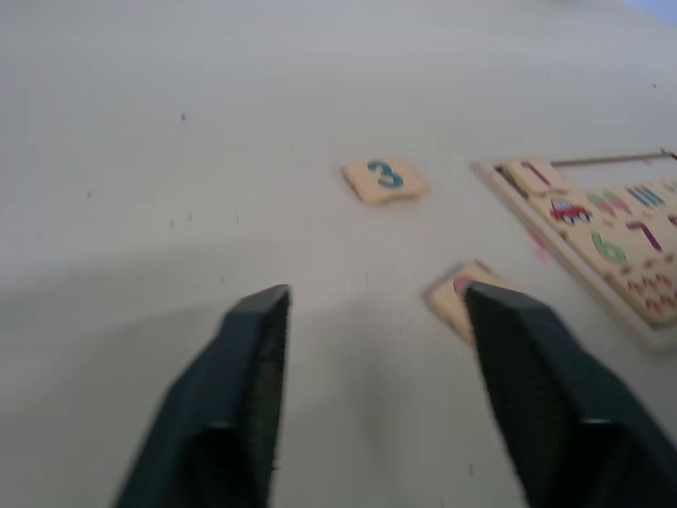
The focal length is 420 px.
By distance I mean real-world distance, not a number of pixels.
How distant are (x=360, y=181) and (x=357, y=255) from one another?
0.046 meters

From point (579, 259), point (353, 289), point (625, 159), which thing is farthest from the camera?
point (625, 159)

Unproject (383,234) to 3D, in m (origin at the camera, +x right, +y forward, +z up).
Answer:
(0.019, 0.176, 0.008)

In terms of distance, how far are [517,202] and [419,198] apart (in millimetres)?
55

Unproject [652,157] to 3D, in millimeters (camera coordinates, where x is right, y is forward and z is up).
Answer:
(227, 297, 69)

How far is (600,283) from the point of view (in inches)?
7.26

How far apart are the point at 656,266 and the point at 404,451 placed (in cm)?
16.8

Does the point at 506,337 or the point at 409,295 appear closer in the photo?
the point at 506,337

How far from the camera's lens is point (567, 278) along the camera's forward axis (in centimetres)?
18.6

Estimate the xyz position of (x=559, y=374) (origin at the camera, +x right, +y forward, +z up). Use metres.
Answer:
(0.033, 0.062, -0.018)

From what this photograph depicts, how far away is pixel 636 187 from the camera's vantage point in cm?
25.1

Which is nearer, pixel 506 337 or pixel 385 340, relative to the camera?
pixel 506 337

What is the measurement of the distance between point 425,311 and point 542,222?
3.71 inches

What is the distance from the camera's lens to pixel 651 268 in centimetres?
19.8

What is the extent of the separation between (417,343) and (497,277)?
53 millimetres

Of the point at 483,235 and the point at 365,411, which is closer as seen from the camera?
the point at 365,411

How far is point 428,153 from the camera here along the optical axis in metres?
0.229

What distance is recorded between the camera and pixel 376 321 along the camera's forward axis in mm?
145

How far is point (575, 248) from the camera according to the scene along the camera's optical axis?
0.643 ft

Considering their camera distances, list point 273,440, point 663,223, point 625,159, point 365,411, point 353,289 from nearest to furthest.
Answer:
1. point 273,440
2. point 365,411
3. point 353,289
4. point 663,223
5. point 625,159

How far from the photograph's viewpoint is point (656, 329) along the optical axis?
17.4cm

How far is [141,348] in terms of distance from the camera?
11.8cm
